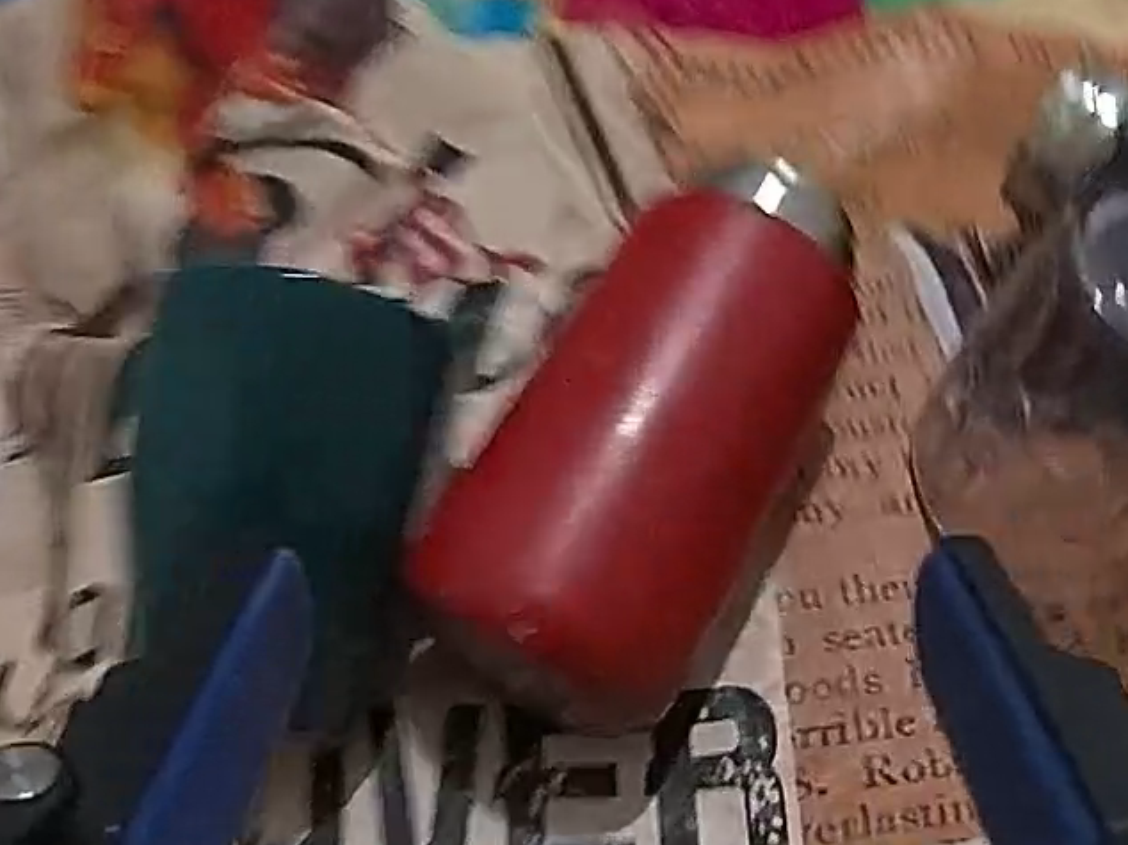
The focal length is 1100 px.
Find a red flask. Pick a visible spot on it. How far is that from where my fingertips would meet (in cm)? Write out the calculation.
Where the fingertips would meet: pixel (610, 561), depth ≈ 13.1 cm
Red flask: pixel (593, 539), depth ≈ 19.6 cm
Forward = object depth − fingertip depth = 19.6 − 13.1 = 6.5 cm
Right of the fingertips ≈ -0.3 cm
Down from the fingertips ≈ 1.3 cm
Distance = √(forward² + right² + down²) = √(6.5² + (-0.3)² + 1.3²) = 6.6 cm
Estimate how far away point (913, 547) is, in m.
0.249
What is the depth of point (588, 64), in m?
0.471
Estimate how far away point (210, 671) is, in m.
0.087
